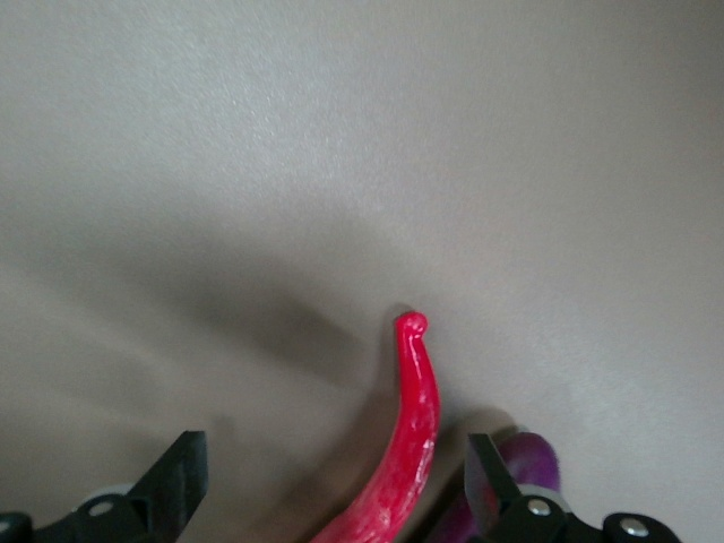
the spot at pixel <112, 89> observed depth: 14.4 centimetres
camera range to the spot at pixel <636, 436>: 20.8 centimetres
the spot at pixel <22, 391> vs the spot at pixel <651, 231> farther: the spot at pixel <651, 231>
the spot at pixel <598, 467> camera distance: 20.7 centimetres
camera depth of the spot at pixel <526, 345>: 18.9 centimetres
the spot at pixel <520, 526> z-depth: 9.7 centimetres
